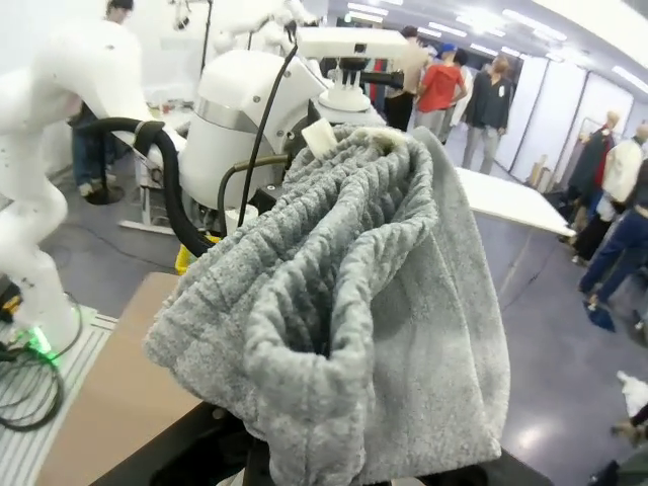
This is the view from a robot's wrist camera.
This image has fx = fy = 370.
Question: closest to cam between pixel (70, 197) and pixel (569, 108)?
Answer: Pixel (70, 197)

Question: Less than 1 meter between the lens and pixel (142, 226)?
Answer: No

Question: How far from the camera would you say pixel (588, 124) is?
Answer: Approximately 3.85 meters

